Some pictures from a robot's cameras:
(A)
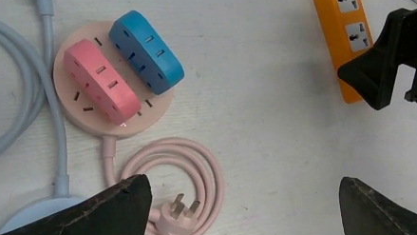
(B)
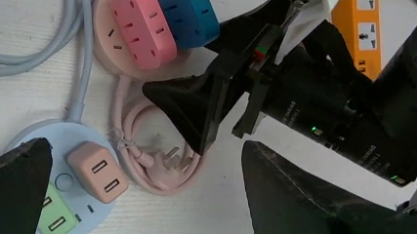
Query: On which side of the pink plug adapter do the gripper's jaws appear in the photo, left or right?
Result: right
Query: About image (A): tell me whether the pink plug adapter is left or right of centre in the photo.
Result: left
